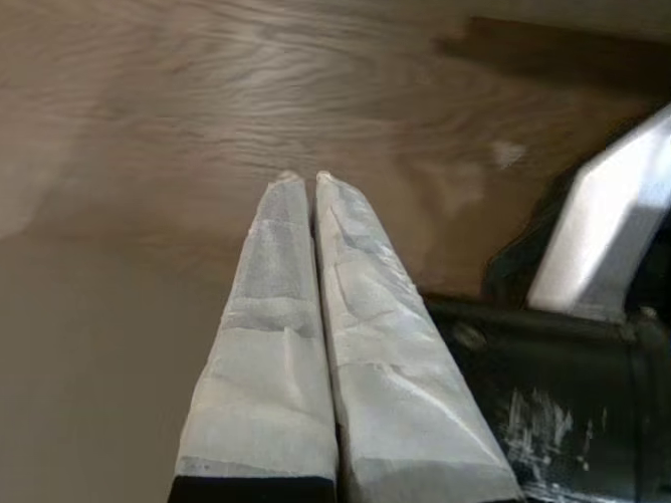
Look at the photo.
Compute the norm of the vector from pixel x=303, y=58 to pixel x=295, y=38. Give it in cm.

approx. 3 cm

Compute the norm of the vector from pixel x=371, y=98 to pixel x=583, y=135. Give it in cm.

approx. 30 cm

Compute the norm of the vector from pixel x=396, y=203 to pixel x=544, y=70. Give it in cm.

approx. 28 cm

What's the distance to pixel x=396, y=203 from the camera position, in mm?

approx. 1034 mm

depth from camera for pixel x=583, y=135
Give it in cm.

approx. 96 cm

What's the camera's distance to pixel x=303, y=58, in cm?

approx. 102 cm

